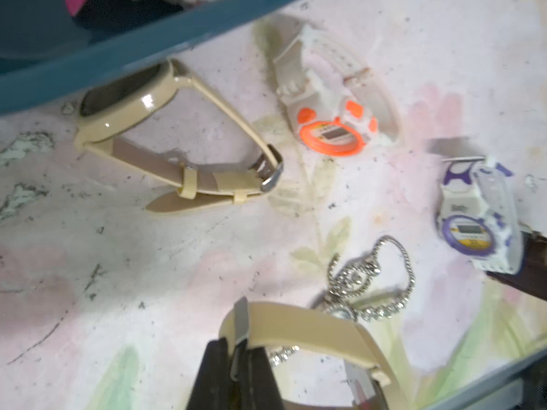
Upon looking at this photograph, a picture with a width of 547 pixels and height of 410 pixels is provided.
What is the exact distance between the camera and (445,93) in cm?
18.7

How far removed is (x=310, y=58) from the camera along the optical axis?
5.59 inches

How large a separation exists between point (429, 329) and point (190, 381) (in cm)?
15.7

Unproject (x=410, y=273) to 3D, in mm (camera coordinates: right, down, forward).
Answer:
(79, 37, 204)

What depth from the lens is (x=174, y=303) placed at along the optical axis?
0.138m

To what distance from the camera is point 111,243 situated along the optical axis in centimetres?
12.0

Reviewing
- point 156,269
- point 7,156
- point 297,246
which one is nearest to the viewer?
point 7,156

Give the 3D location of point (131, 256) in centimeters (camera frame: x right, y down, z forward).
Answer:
(-5.9, 2.0, 12.5)

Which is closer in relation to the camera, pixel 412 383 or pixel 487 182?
pixel 487 182

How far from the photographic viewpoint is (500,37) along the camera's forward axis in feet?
0.647

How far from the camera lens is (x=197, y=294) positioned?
0.142 meters

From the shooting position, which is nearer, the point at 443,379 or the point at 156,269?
the point at 156,269

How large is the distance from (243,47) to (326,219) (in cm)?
8.8

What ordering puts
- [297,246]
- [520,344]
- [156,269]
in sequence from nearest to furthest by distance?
1. [156,269]
2. [297,246]
3. [520,344]

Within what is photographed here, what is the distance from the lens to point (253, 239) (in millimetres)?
150

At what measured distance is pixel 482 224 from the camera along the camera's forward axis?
0.599 feet

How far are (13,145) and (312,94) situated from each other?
0.357ft

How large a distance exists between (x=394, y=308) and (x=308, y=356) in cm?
6.1

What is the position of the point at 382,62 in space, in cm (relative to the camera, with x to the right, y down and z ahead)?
(5.3, -6.7, 16.2)

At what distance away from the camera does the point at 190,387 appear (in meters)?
0.151

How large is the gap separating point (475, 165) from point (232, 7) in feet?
0.569

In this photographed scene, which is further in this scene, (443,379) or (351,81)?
(443,379)

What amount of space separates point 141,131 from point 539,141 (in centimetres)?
25.9
